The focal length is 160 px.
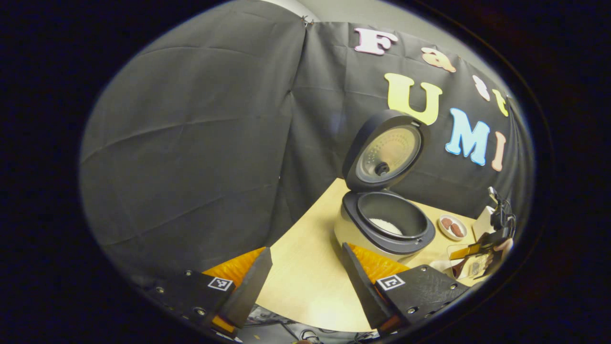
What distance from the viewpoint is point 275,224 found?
3.298 ft

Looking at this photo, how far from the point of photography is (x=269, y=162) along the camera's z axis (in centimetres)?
80.9

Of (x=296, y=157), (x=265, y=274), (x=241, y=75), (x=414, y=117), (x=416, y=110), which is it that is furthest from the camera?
(x=296, y=157)

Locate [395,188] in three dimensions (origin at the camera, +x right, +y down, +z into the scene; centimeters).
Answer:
(51.3, 8.3, 77.2)

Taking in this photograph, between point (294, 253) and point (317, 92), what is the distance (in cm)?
87.2

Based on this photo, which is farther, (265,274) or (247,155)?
(247,155)

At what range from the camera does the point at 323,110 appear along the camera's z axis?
0.78m

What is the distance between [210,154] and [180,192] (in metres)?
0.22

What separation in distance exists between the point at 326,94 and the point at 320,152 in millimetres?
388

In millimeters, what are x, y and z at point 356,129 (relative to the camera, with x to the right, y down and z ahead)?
(270, -284, 762)

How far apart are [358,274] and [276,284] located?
0.939ft

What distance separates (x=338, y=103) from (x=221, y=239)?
1045mm

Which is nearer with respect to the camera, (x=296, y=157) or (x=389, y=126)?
(x=389, y=126)

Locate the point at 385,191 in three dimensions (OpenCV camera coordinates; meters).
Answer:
(0.246, 0.057, 0.433)

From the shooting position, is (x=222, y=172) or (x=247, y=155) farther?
(x=247, y=155)

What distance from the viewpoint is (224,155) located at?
0.59 m

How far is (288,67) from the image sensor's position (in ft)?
2.25

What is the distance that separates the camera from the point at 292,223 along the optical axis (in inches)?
45.63

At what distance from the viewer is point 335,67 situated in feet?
2.19

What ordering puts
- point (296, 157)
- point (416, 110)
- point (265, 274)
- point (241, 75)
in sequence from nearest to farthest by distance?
point (265, 274) < point (241, 75) < point (416, 110) < point (296, 157)

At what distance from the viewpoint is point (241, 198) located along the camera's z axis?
27.97 inches

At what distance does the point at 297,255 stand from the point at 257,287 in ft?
1.01

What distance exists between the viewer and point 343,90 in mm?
712
